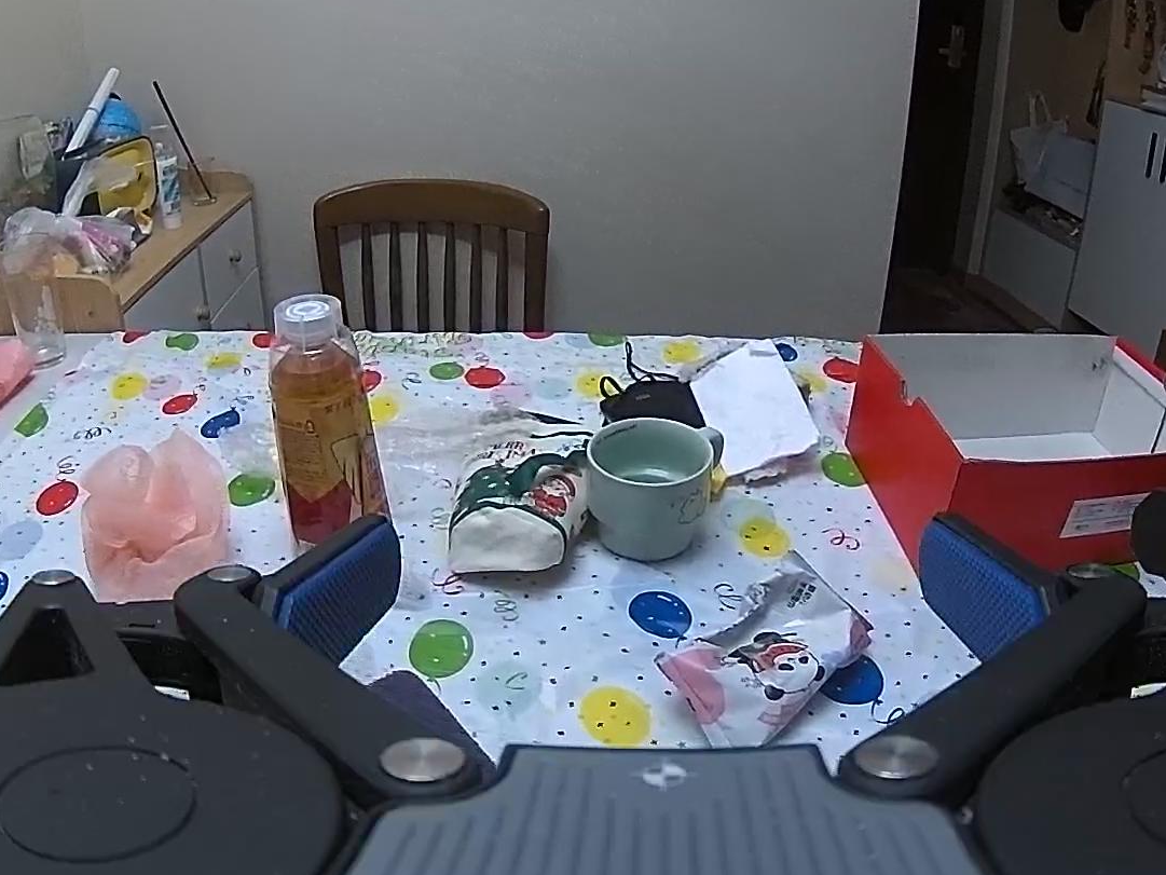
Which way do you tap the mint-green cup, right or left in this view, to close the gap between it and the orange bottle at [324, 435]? left
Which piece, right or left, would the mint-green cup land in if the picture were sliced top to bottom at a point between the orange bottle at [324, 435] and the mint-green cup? right
